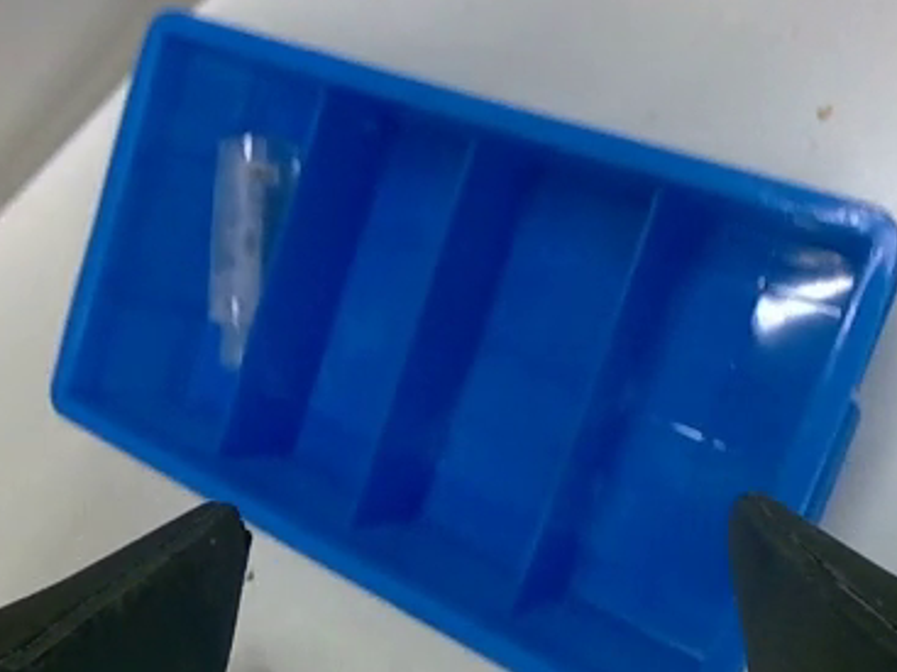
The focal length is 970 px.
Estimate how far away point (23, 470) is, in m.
0.594
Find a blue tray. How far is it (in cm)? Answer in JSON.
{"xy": [543, 336], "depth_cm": 43.8}
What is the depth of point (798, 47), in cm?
39.6
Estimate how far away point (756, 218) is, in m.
0.356
